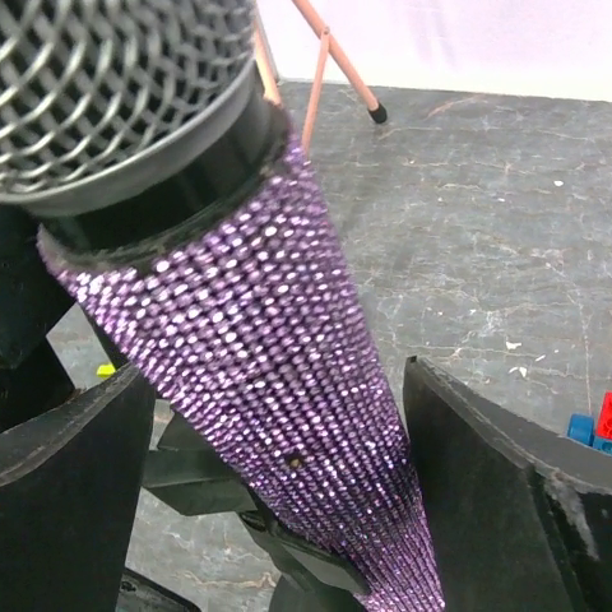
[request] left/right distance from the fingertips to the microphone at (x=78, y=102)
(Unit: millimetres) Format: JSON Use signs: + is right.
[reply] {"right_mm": -18}
